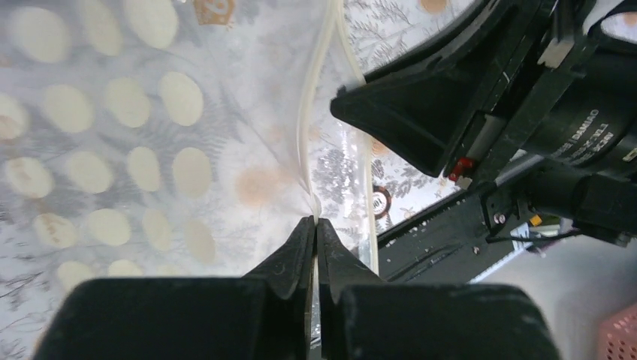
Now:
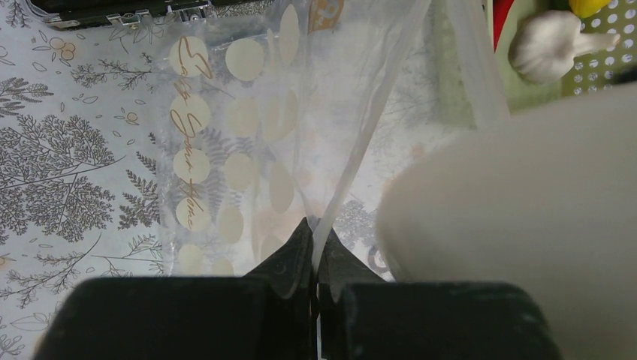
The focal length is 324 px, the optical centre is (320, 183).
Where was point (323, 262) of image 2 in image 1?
on the gripper
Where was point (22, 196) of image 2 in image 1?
out of view
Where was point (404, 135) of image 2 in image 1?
hidden
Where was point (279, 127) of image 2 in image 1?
[242, 84]
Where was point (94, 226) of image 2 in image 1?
[70, 217]
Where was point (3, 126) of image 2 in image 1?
out of view
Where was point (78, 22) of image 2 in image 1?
out of view
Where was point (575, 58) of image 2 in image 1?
out of view
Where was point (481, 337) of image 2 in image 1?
on the gripper
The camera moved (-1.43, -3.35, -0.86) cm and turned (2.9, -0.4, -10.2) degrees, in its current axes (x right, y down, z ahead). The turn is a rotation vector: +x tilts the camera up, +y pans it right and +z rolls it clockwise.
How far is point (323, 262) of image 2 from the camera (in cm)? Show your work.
Same point in image 1: it moves with the camera, so can't triangulate
Estimated depth: about 9.4 cm
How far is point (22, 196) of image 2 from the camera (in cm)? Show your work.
Same point in image 1: out of view, so can't triangulate
Estimated depth: about 25.8 cm
